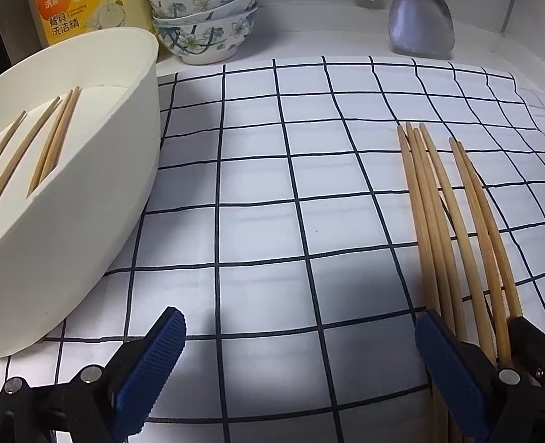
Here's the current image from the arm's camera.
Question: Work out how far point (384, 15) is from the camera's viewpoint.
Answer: 34.8 centimeters

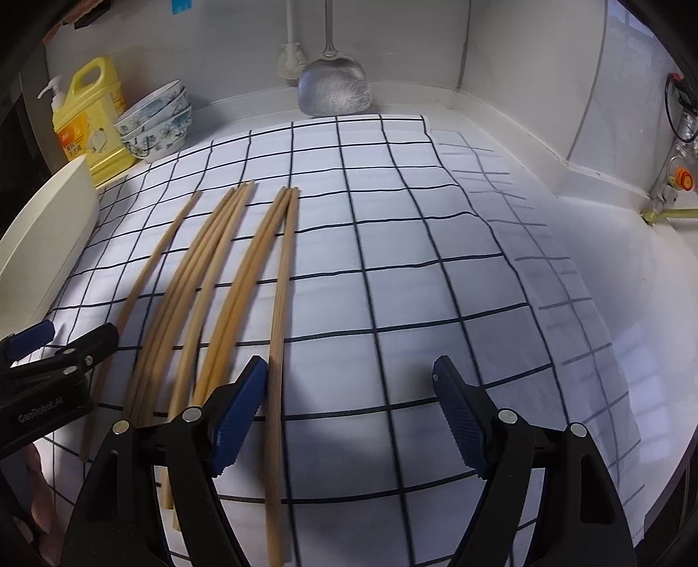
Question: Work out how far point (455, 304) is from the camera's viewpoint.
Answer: 13.9 centimeters

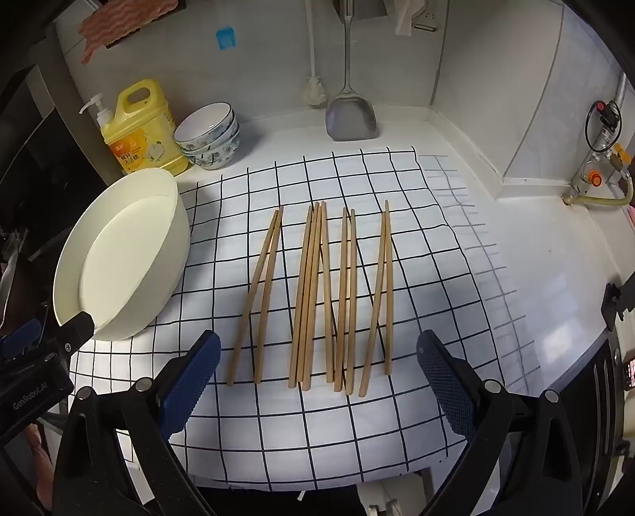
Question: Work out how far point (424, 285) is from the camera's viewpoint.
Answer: 27.7 centimeters

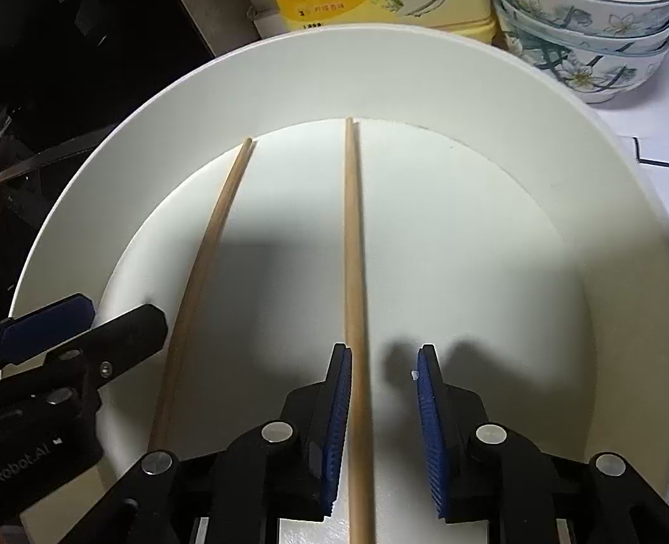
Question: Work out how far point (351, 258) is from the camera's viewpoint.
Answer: 17.0 centimeters

